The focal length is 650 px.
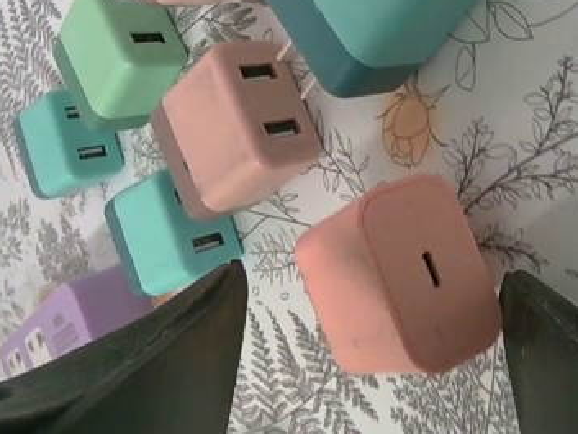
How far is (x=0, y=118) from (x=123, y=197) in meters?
0.208

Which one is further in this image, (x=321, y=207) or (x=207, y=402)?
(x=321, y=207)

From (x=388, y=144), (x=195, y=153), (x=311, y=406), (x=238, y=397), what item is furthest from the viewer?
(x=238, y=397)

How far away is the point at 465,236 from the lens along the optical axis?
0.139 metres

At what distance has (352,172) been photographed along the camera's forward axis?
0.186 m

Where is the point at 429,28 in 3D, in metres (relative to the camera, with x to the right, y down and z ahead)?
(0.031, -0.041, 0.137)

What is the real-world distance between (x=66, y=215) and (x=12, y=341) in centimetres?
8.5

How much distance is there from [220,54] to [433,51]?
6.3 cm

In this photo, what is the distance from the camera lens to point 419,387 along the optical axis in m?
0.185

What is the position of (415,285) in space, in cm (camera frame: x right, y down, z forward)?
(2.6, 1.4, 13.2)

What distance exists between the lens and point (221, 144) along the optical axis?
0.610 feet

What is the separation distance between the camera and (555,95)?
0.430 ft

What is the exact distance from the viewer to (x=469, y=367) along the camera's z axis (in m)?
0.169

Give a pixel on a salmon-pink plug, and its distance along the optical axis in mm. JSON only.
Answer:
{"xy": [401, 272], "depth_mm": 131}

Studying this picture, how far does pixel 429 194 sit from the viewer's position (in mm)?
138

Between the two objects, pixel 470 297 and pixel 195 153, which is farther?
pixel 195 153

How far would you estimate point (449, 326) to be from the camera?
0.133 metres
